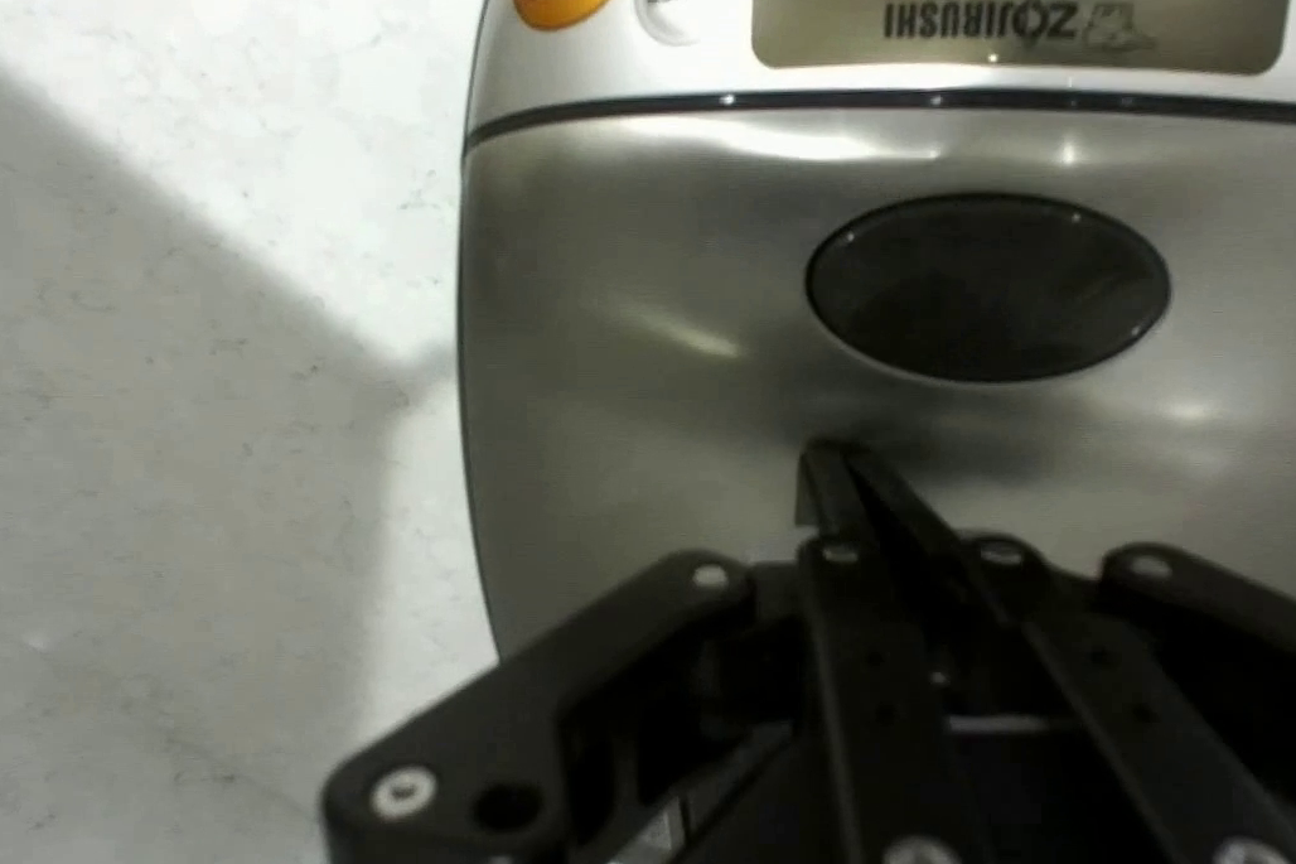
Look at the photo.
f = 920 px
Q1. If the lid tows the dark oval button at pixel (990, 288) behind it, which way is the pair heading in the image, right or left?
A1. Left.

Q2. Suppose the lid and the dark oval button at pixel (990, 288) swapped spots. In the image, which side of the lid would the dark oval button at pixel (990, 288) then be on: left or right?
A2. Left.

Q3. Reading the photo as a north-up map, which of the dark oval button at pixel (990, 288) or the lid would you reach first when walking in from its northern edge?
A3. The dark oval button.

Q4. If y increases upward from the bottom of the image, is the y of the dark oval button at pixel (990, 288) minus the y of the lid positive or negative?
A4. Positive.

